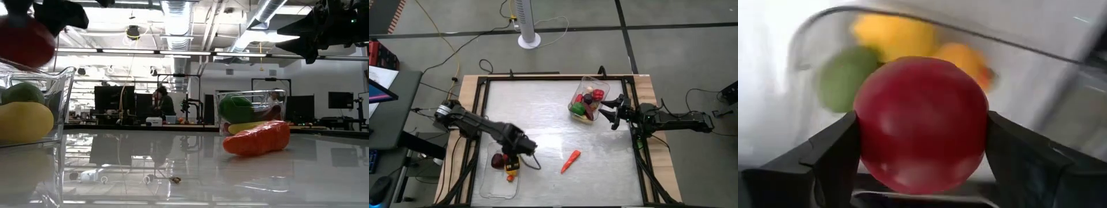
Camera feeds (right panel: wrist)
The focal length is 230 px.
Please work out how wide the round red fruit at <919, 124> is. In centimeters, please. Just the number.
5.3
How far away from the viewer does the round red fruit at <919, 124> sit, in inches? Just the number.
3.4
